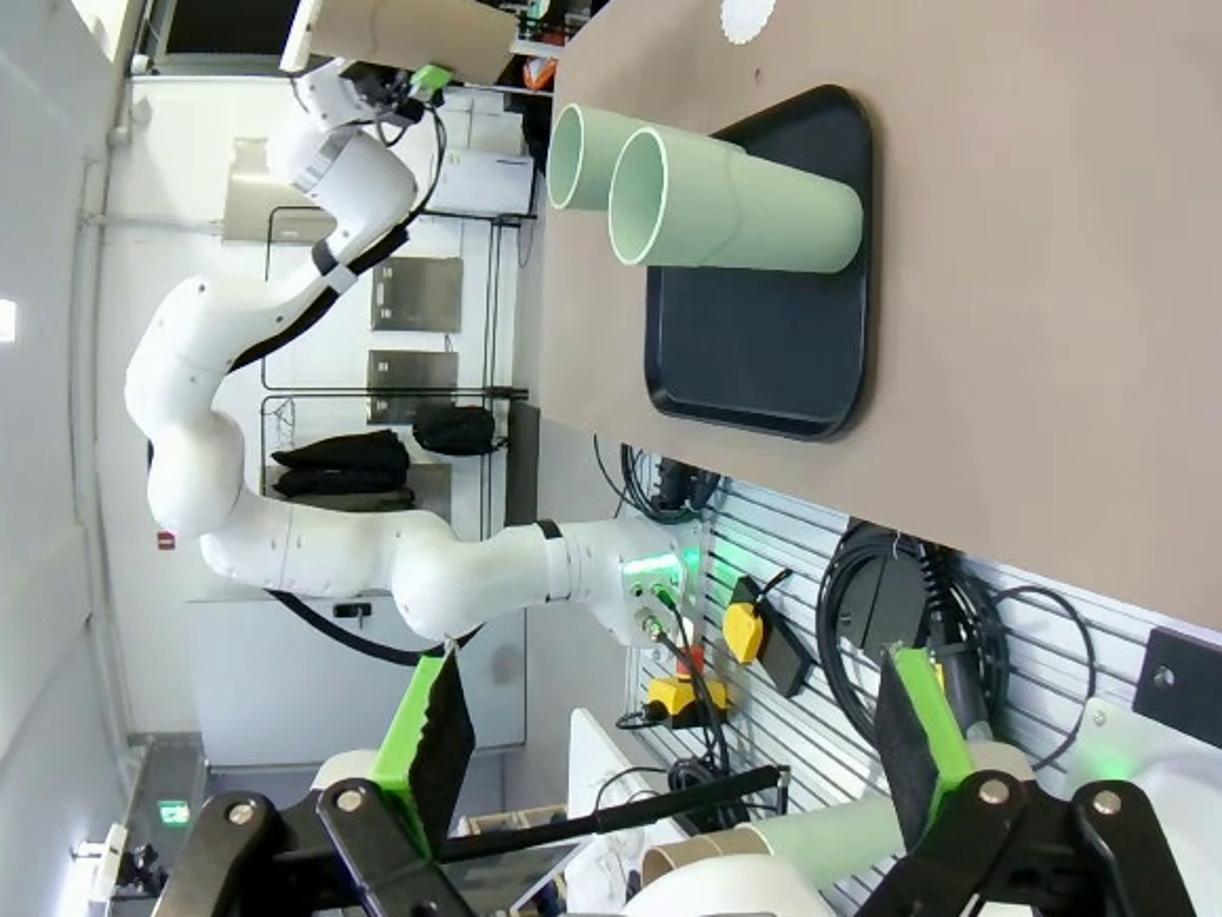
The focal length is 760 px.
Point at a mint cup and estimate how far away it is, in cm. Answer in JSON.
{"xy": [698, 203], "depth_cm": 42.8}
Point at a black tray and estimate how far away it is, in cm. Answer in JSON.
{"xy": [749, 350], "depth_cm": 63.2}
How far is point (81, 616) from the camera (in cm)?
303.4
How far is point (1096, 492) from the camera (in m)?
0.34
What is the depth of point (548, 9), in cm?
270.2
